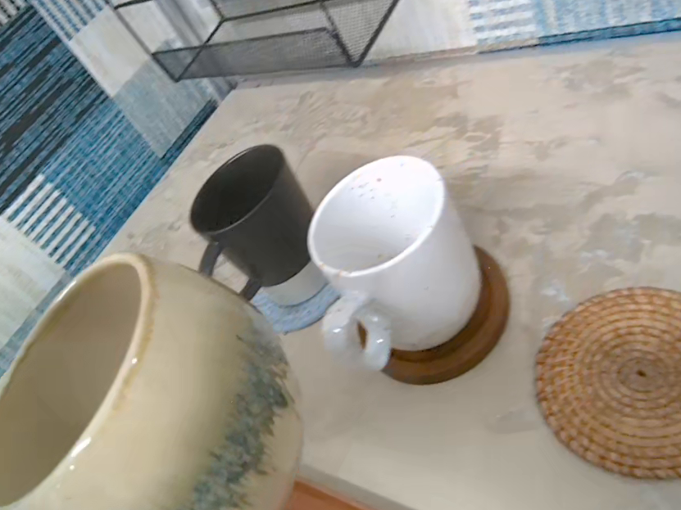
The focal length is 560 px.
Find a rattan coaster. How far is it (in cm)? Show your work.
Location: (650, 382)
Edge pixels: (650, 287), (650, 479)
Apparent size = 479 − 287 = 192 px
Actual size ≈ 10.4 cm
Distance from the camera = focal length × actual size / apparent size = 560 × 10.4 / 192 = 30.3 cm
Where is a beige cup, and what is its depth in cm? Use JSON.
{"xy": [135, 430], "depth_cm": 14.9}
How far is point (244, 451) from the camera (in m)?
0.165
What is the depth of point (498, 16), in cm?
56.7
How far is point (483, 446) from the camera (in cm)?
32.4
